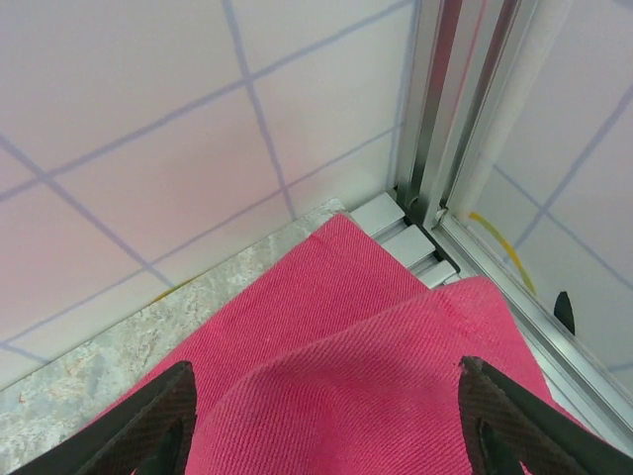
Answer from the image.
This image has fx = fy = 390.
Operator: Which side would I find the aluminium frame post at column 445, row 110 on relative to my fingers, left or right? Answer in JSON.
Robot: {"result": "right"}
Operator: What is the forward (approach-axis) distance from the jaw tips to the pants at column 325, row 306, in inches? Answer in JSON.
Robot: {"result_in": 3}
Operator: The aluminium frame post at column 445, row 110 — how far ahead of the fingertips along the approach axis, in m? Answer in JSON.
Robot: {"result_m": 0.13}
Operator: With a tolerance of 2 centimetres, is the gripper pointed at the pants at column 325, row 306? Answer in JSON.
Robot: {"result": false}
